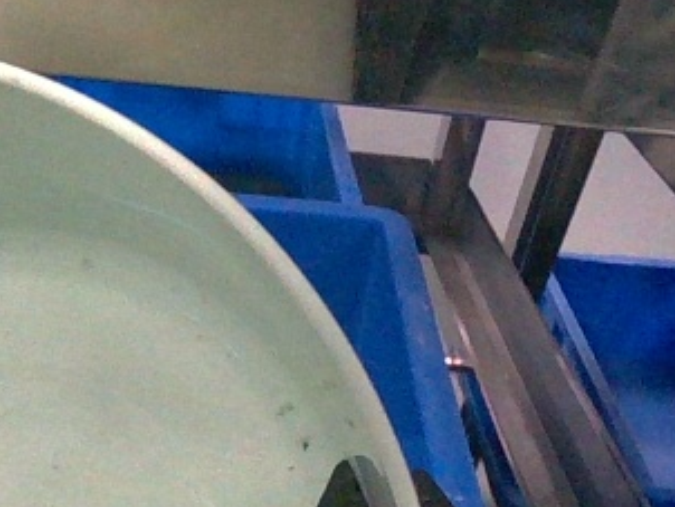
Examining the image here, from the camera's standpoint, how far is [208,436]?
0.109 m

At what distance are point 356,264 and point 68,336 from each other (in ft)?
1.467

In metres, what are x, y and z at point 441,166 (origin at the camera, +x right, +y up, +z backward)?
(0.114, 0.096, -0.996)

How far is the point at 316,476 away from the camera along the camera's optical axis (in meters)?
0.099

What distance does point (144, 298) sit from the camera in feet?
0.351

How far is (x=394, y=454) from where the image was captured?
0.278ft

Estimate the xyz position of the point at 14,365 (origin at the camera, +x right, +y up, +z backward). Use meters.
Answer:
(-0.042, -0.015, -0.115)

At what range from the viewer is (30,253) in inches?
4.29

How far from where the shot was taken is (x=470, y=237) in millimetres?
945

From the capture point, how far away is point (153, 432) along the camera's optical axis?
4.41 inches

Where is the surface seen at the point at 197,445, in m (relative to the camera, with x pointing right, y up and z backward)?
(-0.017, -0.024, -0.110)

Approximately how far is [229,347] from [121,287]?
1.6 cm

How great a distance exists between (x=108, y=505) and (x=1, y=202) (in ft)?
0.138

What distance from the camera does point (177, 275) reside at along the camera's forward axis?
0.099 metres

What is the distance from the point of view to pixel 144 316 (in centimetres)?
10.8
